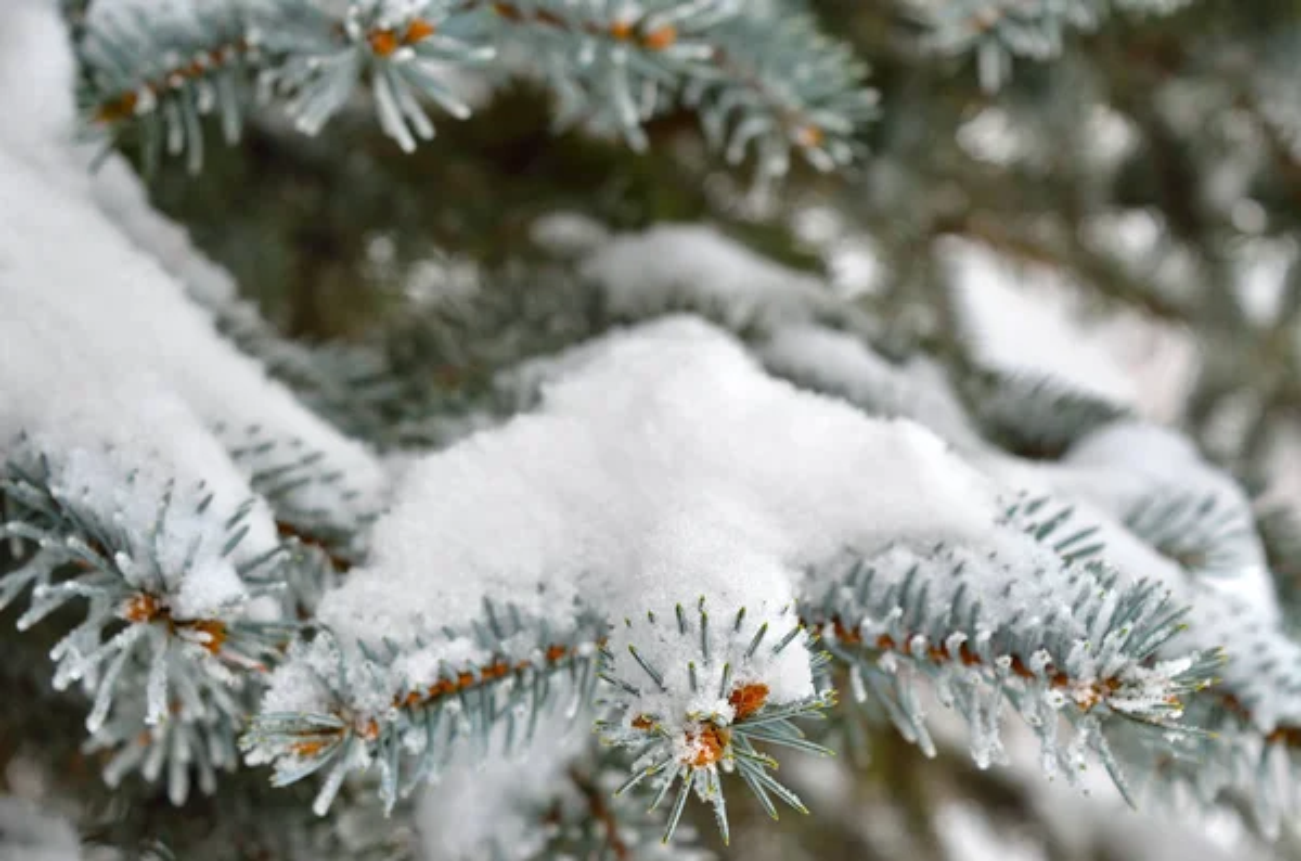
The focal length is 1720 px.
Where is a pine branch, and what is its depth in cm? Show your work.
Pixel: (415, 701)
Edge pixels: (241, 744), (593, 658)
Apparent size = √((593 − 241)² + (744 − 658)²) = 362 px
Actual size ≈ 9.0 cm
Distance = focal length × actual size ÷ apparent size = 1720 × 9.0 ÷ 362 = 42.8 cm
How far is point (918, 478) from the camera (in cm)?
46.7
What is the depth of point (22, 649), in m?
0.546
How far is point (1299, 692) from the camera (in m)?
0.482
